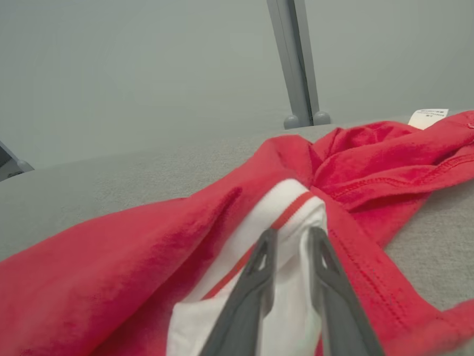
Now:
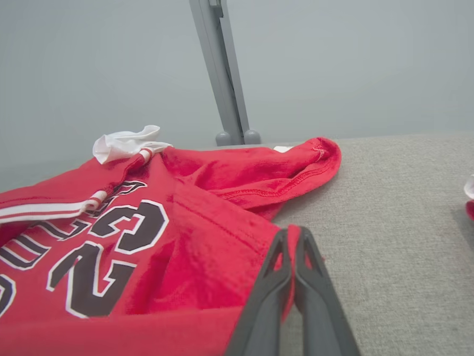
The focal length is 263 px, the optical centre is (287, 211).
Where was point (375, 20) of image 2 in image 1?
out of view
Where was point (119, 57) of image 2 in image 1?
[192, 46]
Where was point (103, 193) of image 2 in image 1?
moved
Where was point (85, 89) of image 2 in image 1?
[161, 81]
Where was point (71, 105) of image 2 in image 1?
[149, 98]
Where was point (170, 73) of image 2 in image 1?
[240, 57]
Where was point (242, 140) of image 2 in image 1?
[311, 123]
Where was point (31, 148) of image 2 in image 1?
[115, 142]
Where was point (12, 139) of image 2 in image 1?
[99, 134]
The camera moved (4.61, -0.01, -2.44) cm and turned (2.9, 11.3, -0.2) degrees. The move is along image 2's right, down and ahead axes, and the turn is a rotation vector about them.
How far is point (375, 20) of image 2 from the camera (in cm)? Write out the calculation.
Match in image 1: out of view, so can't triangulate
Depth ≈ 48.1 cm
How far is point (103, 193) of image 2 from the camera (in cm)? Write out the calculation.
Match in image 1: it moved, so can't triangulate
Depth ≈ 23.2 cm
